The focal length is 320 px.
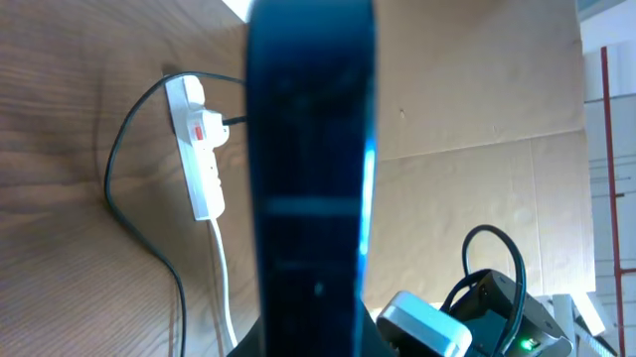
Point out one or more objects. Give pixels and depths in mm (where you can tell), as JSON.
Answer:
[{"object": "socket", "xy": [197, 149], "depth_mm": 444}, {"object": "phone", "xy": [313, 170]}]

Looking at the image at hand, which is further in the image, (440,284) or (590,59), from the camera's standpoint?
(590,59)

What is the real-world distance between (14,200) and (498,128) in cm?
88.3

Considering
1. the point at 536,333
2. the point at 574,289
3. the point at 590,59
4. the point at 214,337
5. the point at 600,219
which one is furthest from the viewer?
the point at 600,219

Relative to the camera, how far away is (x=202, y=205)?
457 mm

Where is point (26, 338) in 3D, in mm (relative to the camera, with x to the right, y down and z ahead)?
(-202, 110, 220)

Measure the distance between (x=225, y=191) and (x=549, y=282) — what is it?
845mm

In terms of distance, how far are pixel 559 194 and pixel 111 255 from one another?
3.080ft

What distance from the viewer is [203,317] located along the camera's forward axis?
444 millimetres

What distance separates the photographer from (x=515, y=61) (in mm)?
767

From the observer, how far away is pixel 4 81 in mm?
229

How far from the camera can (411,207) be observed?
0.863 meters

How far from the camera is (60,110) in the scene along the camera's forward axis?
0.885ft

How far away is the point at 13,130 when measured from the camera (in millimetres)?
230

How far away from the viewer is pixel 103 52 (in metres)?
0.330

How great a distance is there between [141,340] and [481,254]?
2.639 feet

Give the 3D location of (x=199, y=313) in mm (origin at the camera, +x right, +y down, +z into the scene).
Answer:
(-165, 184, 437)
